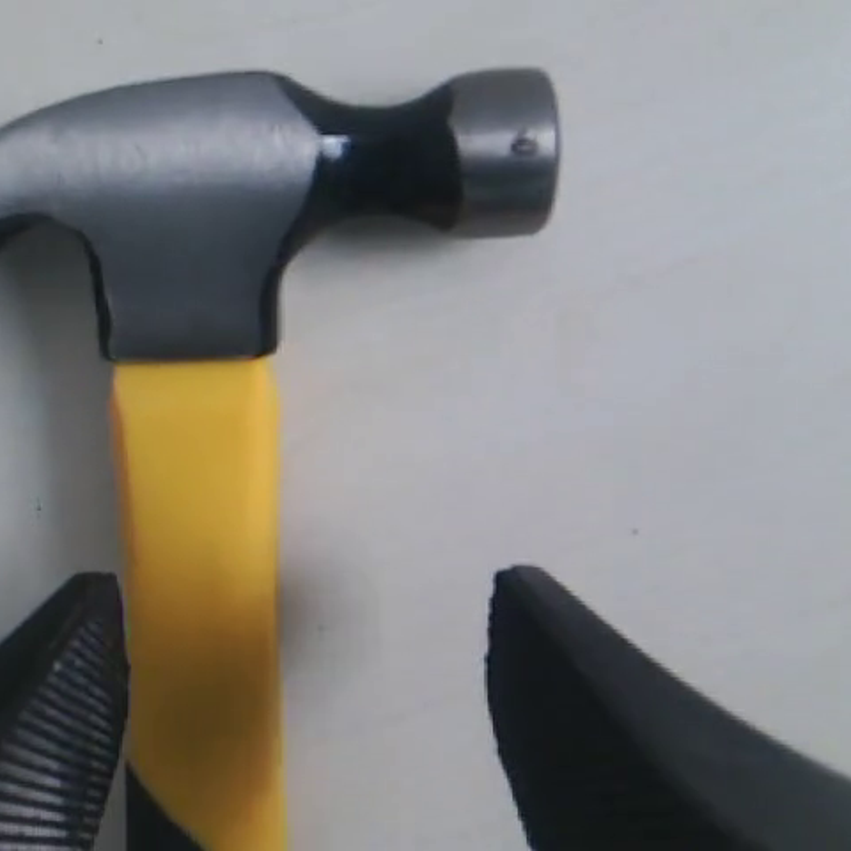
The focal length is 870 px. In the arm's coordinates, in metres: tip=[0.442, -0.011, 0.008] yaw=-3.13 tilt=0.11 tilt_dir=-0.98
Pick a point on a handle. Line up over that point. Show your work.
Handle: at (195, 515)
Going straight down, the gripper lands at: (304, 521)
Offset right in the image ≈ -0.016 m
Offset up in the image ≈ 0.010 m
Image right, in the arm's axes = (cos(yaw), sin(yaw)) = (cos(-3.13), sin(-3.13)) = (-1.000, -0.012)
Image up, in the arm's axes = (-sin(yaw), cos(yaw)) = (0.012, -1.000)
Move = offset right * image right + offset up * image up = -0.016 * (-1.000, -0.012) + 0.010 * (0.012, -1.000) = (0.016, -0.010) m
Goal = tip + move = (0.442, -0.011) + (0.016, -0.010) = (0.458, -0.021) m
Length of the move = sqrt(0.016^2 + (-0.010)^2) = 0.019 m
Lined up to begin with (within 0.02 m)? 0.019 < 0.02, so yes
